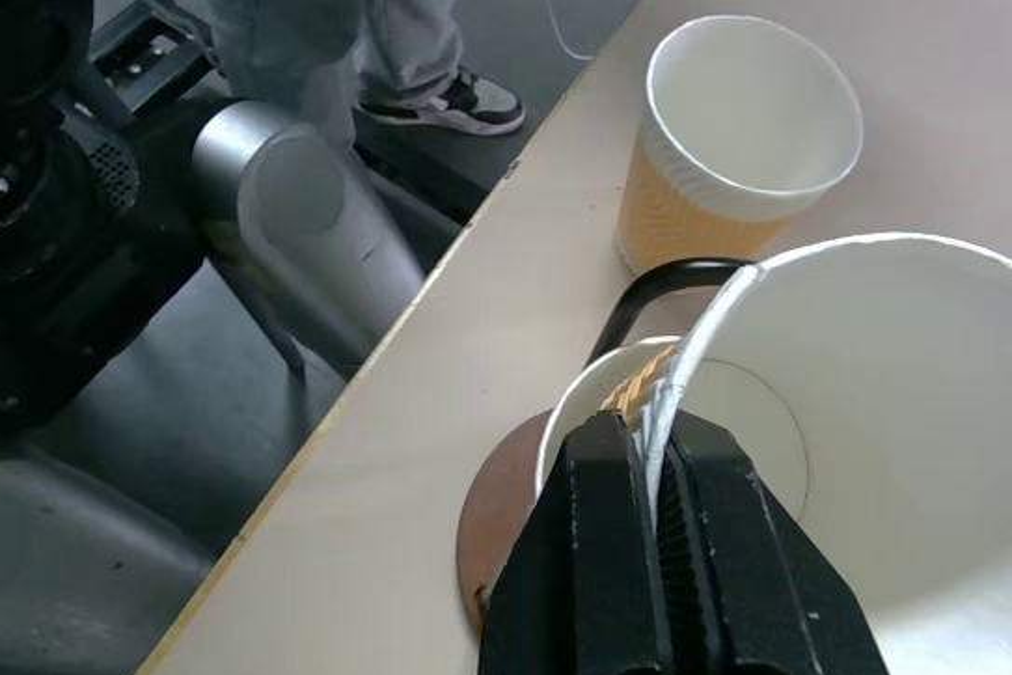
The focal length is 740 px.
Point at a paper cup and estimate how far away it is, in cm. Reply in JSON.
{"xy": [750, 122], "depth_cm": 26.1}
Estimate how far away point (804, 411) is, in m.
0.149
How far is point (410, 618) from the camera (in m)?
0.237
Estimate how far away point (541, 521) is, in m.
0.073
